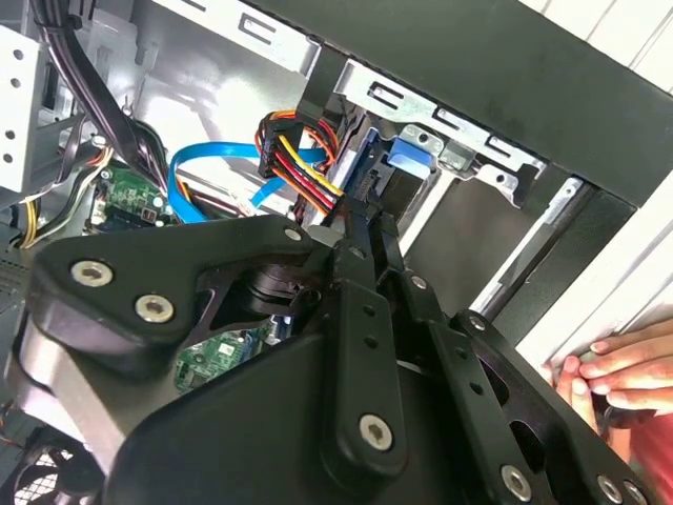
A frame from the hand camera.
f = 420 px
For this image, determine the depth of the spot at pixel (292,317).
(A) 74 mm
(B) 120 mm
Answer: (B) 120 mm
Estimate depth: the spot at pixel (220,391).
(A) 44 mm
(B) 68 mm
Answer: (B) 68 mm
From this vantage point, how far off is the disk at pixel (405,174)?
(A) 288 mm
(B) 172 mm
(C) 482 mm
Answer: (B) 172 mm
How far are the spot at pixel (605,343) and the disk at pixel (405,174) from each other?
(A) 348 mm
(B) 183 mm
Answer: (A) 348 mm
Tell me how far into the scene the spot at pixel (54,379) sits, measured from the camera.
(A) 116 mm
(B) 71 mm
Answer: (B) 71 mm
